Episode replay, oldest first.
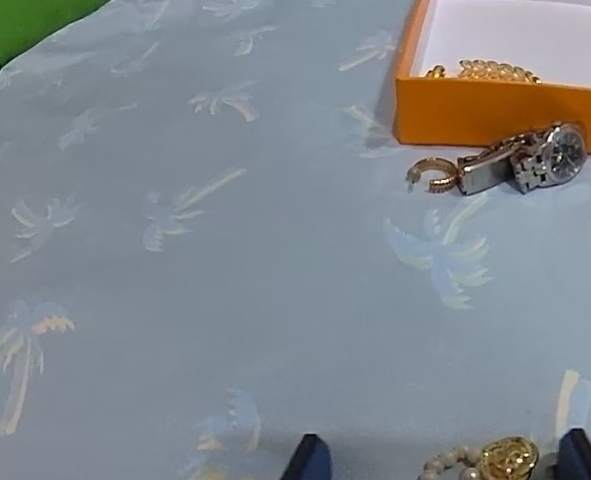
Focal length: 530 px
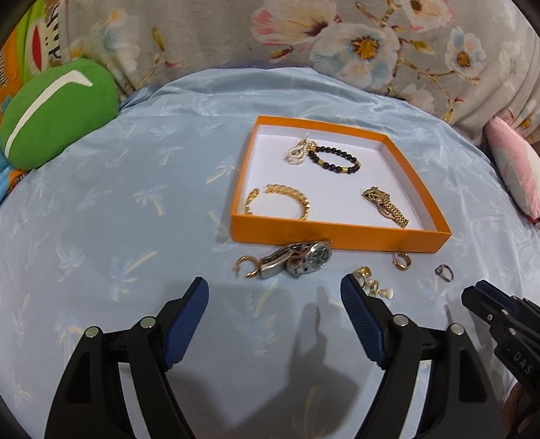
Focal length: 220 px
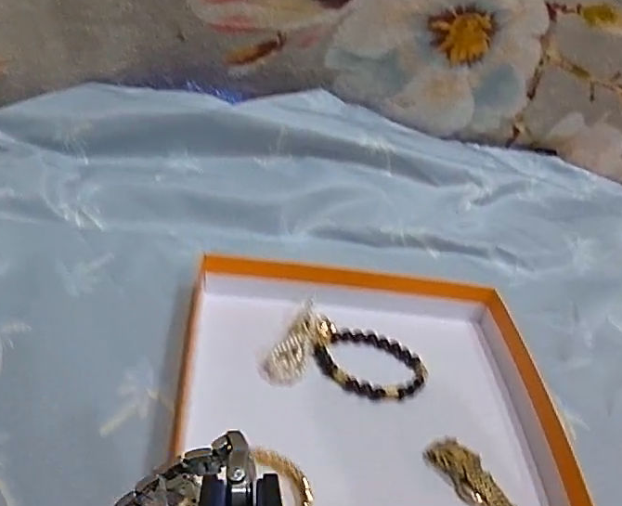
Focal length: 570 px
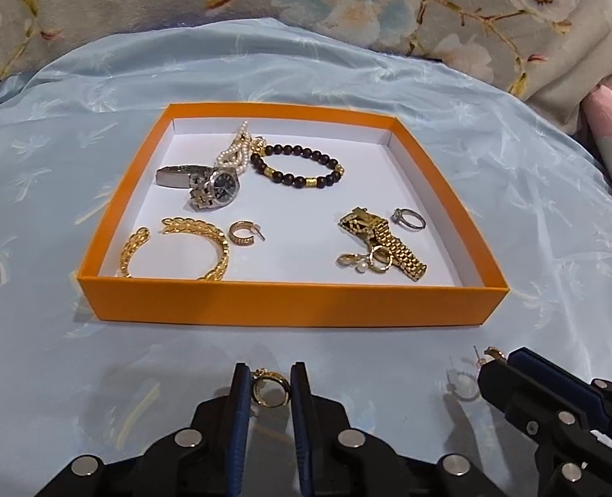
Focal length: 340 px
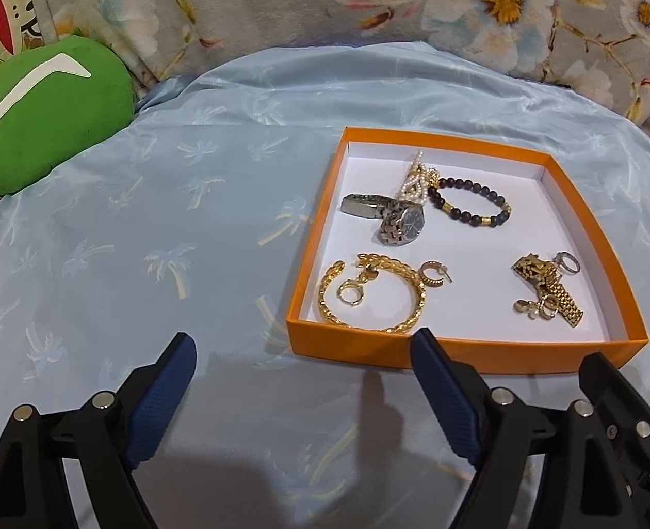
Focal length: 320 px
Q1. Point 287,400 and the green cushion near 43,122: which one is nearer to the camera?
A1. Point 287,400.

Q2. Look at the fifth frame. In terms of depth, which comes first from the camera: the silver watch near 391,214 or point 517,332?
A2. Point 517,332.

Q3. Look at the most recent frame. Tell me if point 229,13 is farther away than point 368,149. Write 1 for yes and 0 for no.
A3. 1

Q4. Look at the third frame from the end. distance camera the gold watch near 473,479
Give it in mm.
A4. 275 millimetres.

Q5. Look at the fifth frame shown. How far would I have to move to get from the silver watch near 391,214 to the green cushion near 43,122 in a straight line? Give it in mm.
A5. 496 millimetres.

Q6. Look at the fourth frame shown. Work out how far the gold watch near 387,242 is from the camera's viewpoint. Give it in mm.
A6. 201 millimetres.

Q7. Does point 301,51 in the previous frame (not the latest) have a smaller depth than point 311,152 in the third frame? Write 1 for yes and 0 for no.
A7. 1

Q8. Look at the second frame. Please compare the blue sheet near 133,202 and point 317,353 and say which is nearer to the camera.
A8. Point 317,353.

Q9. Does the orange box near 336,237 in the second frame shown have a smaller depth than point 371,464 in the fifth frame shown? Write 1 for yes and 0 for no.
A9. 0

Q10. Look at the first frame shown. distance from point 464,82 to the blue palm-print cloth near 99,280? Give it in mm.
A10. 157 millimetres.

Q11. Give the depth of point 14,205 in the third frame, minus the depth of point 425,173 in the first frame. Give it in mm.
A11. 217 millimetres.

